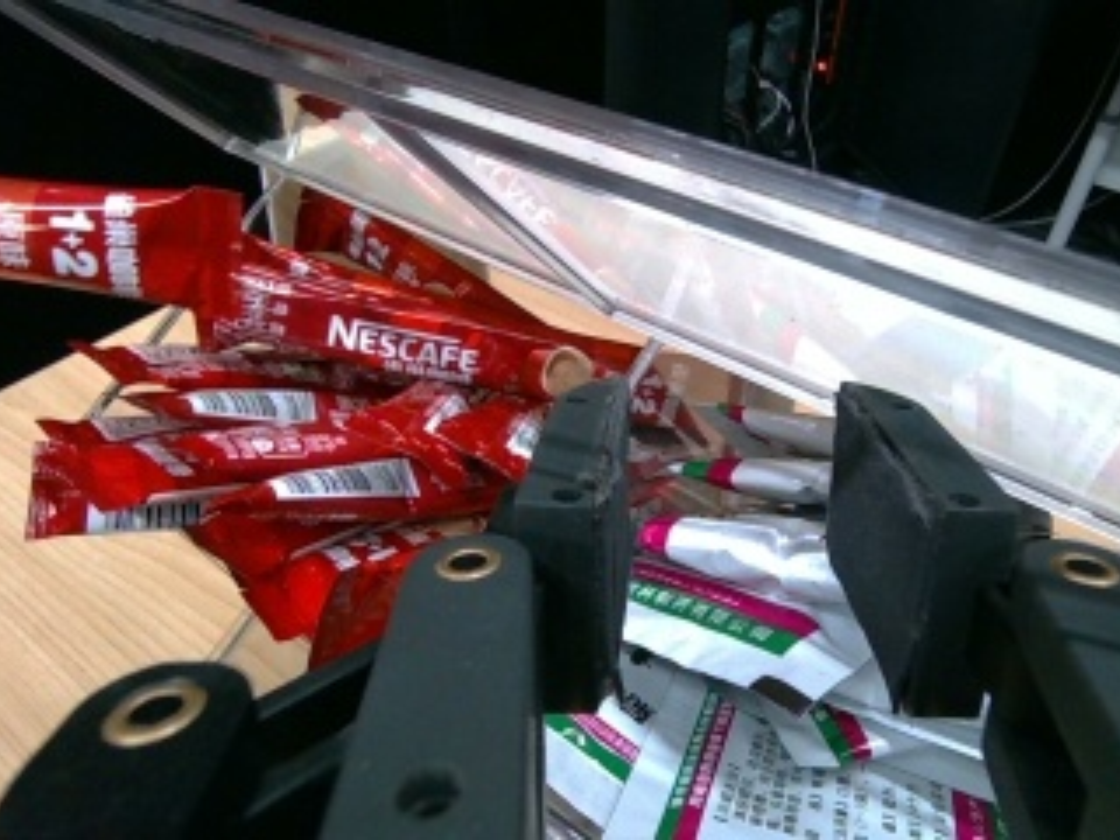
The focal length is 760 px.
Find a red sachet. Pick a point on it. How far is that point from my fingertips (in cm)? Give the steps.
Where the fingertips would meet: pixel (730, 464), depth ≈ 11.2 cm
Red sachet: pixel (117, 239), depth ≈ 14.9 cm
Forward = object depth - fingertip depth = 14.9 - 11.2 = 3.7 cm
Right of the fingertips ≈ -11.8 cm
Down from the fingertips ≈ -4.2 cm
Distance = √(forward² + right² + down²) = √(3.7² + (-11.8)² + (-4.2)²) = 13.1 cm
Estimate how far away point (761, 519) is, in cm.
15.9
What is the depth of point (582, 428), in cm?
9.1
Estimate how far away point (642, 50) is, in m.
1.410
